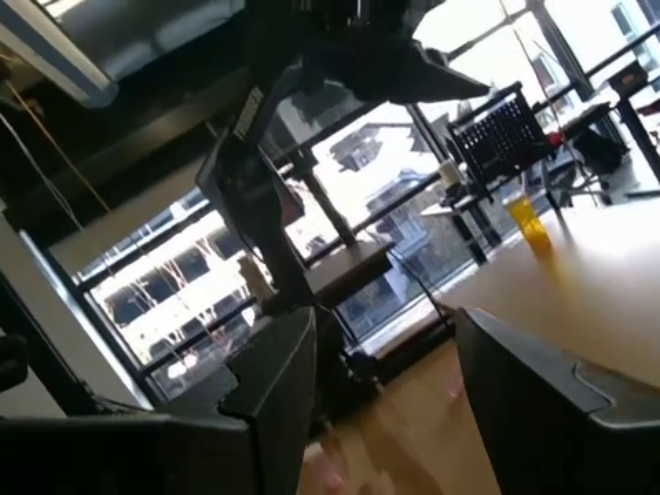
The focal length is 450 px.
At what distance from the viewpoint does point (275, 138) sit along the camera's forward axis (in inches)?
145.18

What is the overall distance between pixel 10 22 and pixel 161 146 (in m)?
1.571

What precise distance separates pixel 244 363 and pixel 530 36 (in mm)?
4767

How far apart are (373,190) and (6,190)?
2.739 metres

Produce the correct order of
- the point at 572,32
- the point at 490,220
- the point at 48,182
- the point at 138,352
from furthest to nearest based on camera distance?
1. the point at 572,32
2. the point at 138,352
3. the point at 48,182
4. the point at 490,220

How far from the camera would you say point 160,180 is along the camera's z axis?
11.563 feet

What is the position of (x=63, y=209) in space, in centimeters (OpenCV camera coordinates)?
(-196.5, -28.0, 337.8)

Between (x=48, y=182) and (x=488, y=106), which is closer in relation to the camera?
(x=488, y=106)

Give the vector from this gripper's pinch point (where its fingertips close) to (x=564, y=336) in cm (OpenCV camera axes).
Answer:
(14.5, 4.2, 18.9)

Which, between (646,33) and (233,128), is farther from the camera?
(646,33)

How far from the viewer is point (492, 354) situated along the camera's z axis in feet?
0.277

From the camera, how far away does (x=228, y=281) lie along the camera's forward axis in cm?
367.0

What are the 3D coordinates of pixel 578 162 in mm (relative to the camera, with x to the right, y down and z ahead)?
(2077, -707, 3620)

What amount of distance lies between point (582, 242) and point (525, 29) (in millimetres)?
4387

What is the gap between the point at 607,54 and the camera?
4093mm

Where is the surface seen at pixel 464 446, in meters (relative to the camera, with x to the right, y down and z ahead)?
(0.152, 0.225, 0.496)

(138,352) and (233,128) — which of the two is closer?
(233,128)

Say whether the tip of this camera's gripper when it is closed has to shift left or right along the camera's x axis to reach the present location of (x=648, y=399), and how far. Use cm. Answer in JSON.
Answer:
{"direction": "right", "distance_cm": 3.0}

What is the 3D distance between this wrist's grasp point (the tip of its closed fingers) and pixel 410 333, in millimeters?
780

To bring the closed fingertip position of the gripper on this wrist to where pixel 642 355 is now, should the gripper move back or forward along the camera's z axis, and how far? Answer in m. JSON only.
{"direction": "forward", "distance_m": 0.128}

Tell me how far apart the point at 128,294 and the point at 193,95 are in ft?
5.357

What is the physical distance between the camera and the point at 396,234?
3.720 m

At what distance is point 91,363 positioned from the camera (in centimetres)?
328.5

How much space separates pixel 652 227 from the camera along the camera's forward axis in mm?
359

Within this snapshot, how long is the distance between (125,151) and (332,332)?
3157 mm

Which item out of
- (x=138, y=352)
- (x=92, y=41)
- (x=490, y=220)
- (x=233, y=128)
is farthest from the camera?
(x=138, y=352)

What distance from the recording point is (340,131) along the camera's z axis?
3.660m
